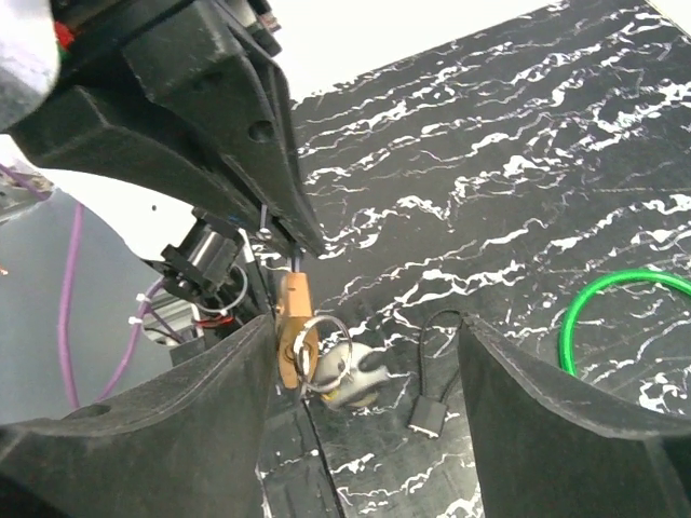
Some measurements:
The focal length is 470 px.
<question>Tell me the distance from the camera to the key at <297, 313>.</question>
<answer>146 mm</answer>
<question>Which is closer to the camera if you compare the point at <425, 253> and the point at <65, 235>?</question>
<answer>The point at <425, 253></answer>
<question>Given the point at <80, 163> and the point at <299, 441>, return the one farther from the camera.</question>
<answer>The point at <299, 441></answer>
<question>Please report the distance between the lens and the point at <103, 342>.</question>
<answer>562 mm</answer>
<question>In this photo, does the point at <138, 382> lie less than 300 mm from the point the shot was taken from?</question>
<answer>No</answer>
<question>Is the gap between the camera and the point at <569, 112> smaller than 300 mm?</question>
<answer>No</answer>
